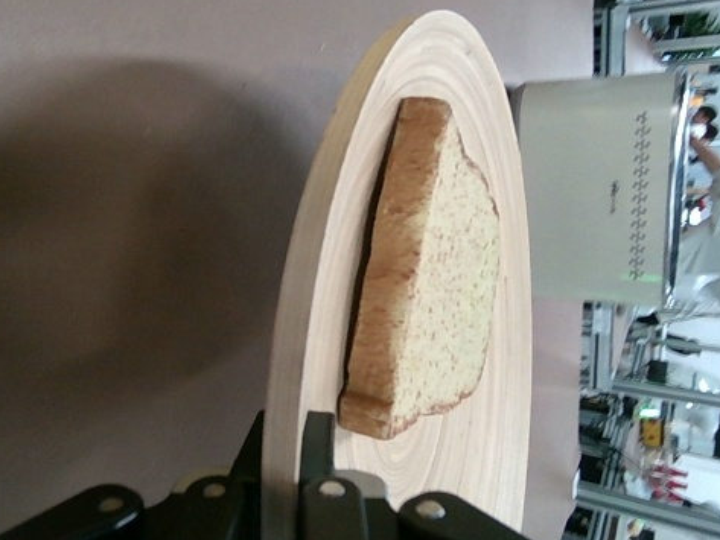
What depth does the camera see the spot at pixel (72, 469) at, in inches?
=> About 8.2 in
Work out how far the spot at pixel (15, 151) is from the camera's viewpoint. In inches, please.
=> About 7.1 in
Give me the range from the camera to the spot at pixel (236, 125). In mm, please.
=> About 273 mm
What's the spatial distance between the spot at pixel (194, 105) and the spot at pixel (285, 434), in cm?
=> About 16.7 cm
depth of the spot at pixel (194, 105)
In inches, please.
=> About 9.8 in
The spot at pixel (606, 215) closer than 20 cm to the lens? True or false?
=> False
